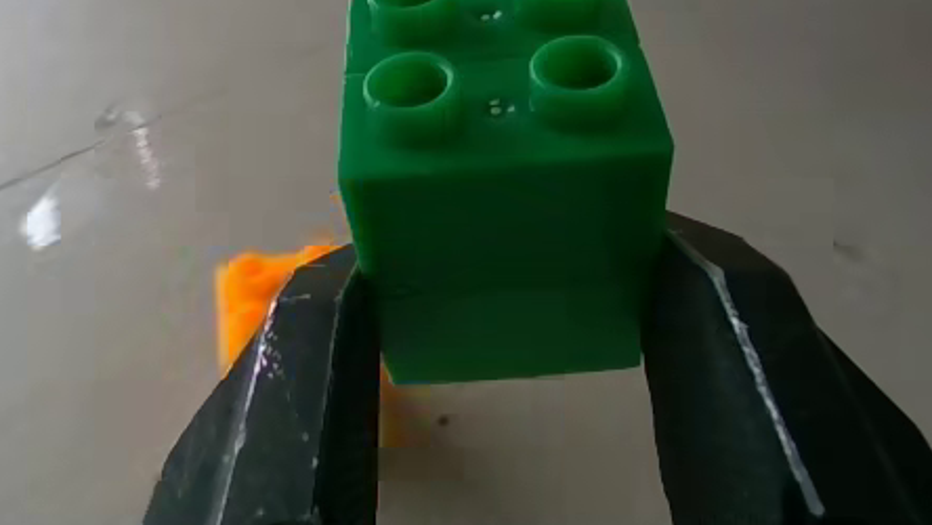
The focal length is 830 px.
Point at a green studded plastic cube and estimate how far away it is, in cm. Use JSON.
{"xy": [502, 160], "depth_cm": 8.1}
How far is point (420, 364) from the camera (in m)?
0.104
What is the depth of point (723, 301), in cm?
7.4
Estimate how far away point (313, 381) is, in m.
0.069
